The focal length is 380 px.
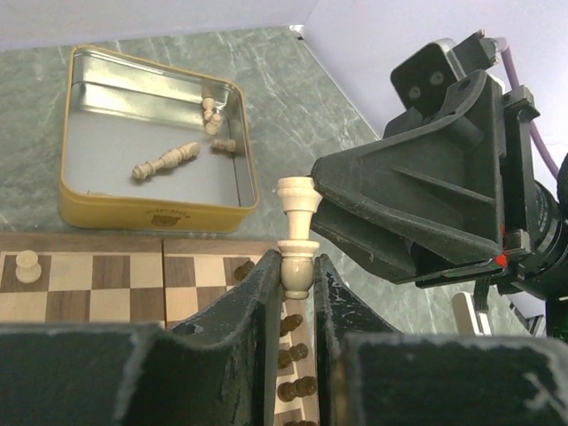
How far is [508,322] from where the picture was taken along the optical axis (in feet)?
1.970

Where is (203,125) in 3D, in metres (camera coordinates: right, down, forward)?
(-0.101, -0.112, 0.501)

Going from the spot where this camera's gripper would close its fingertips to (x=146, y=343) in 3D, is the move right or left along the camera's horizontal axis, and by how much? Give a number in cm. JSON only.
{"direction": "left", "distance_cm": 1.9}

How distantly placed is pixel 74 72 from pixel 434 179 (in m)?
0.418

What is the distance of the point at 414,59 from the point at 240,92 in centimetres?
28.3

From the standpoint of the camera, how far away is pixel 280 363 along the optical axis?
0.097 m

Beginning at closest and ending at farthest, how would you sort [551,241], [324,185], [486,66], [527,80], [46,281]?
1. [324,185]
2. [551,241]
3. [486,66]
4. [46,281]
5. [527,80]

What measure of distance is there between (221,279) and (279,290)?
0.961ft

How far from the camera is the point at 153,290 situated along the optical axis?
353 mm

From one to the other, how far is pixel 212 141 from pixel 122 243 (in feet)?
0.607

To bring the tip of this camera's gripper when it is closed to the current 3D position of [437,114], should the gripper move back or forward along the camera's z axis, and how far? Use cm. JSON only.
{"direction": "forward", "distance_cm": 3.8}

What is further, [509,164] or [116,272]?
[116,272]

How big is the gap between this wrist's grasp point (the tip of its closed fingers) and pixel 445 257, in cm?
6.2

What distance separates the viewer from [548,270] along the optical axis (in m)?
0.203

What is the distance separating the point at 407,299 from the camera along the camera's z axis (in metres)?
0.522

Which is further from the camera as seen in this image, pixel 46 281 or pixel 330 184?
pixel 46 281

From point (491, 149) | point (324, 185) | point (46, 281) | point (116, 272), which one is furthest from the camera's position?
point (116, 272)

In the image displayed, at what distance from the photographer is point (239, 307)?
3.65 inches

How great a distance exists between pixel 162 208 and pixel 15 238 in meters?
0.115

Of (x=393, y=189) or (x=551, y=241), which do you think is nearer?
(x=393, y=189)

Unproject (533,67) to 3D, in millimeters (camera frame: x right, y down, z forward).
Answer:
(358, -208, 517)

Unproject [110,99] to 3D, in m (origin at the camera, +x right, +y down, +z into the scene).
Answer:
(-0.197, -0.130, 0.456)

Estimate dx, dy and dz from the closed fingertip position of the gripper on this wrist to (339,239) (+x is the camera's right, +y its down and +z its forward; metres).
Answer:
(0.017, -0.007, 0.013)

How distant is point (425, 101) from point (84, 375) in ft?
0.824

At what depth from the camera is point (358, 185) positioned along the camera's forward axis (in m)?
0.136

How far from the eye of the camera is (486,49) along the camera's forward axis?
220 mm

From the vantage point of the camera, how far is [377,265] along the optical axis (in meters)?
0.177
